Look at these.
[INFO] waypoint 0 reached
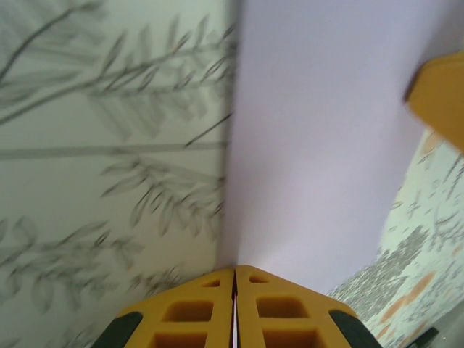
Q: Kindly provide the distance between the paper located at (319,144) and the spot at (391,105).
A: About 34 millimetres.
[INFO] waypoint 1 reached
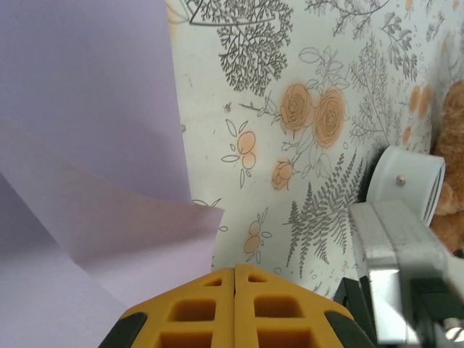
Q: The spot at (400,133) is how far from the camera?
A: About 297 millimetres.
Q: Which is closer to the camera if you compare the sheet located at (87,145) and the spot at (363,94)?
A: The sheet located at (87,145).
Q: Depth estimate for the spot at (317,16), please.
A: About 158 millimetres.
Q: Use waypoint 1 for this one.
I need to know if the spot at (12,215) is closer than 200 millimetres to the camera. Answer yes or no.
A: Yes.
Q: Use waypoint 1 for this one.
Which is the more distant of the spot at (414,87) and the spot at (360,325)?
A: The spot at (414,87).
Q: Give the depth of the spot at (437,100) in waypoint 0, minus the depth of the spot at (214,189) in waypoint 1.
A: -46 millimetres.
